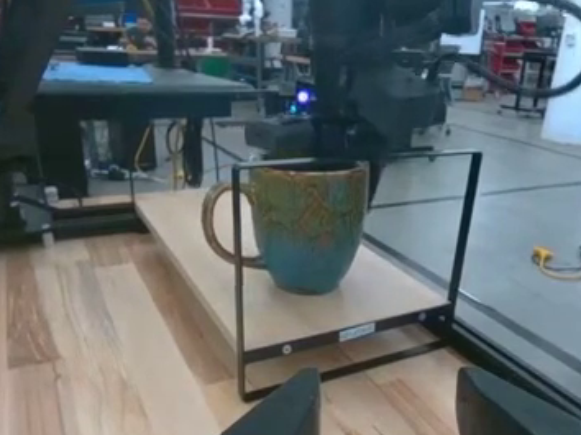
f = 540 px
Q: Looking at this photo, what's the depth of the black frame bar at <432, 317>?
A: 48.3 cm
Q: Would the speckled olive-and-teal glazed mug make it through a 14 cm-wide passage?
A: Yes
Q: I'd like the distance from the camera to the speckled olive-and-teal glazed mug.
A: 42.0 cm
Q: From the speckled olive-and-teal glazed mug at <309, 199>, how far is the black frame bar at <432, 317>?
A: 15.7 cm
